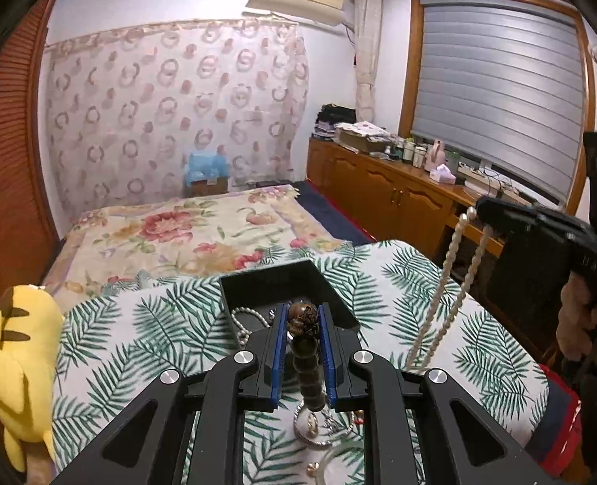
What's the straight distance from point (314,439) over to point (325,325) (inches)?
6.9
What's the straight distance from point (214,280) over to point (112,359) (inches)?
7.9
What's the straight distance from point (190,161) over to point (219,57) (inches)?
36.3
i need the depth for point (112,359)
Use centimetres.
21.2
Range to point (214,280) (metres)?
0.356
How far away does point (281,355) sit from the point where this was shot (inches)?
3.4
